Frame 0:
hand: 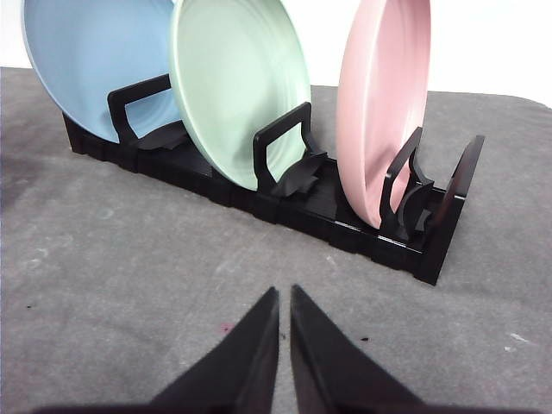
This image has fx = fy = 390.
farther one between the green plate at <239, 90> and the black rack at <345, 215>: green plate
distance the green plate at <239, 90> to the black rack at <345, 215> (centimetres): 16
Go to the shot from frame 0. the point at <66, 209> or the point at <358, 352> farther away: point at <66, 209>
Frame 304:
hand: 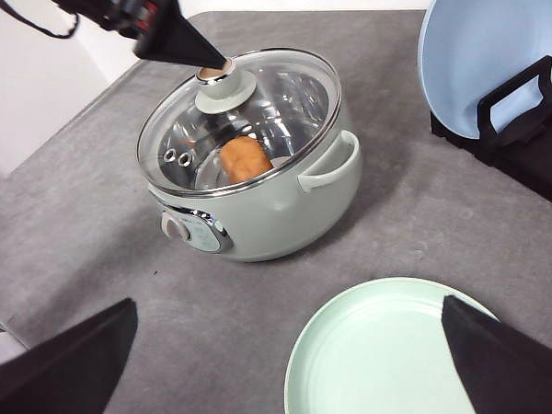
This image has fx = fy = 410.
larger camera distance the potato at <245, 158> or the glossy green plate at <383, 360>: potato
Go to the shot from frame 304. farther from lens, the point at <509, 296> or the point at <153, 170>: point at <153, 170>
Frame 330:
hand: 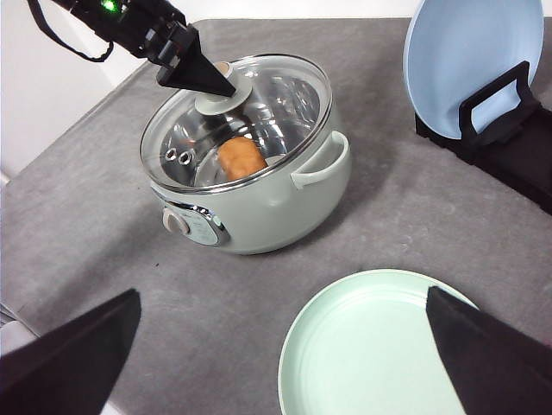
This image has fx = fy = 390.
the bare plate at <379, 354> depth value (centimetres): 37
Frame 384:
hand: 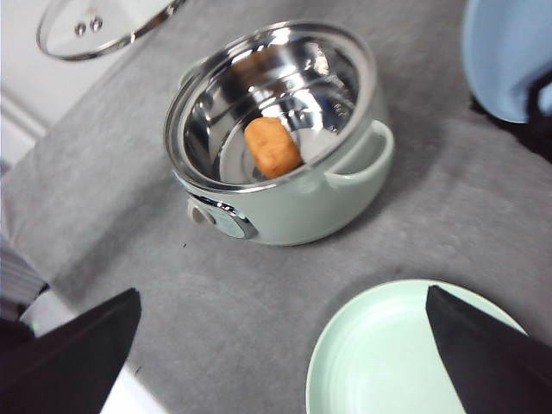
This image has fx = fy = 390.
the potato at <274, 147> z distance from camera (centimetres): 42
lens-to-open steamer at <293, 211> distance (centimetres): 38
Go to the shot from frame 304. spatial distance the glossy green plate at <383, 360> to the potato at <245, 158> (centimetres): 25
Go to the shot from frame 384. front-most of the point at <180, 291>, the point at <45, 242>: point at <180, 291>
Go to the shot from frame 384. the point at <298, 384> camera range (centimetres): 38
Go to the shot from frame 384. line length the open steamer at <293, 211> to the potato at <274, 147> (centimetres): 9
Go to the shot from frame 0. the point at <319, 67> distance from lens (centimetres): 68
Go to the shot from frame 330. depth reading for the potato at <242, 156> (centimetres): 47
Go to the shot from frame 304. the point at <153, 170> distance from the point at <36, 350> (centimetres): 40
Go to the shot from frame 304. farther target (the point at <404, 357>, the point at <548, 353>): point at <404, 357>
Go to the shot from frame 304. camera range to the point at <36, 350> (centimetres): 8
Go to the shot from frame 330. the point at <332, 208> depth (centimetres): 46
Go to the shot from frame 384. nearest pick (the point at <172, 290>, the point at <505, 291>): point at <505, 291>
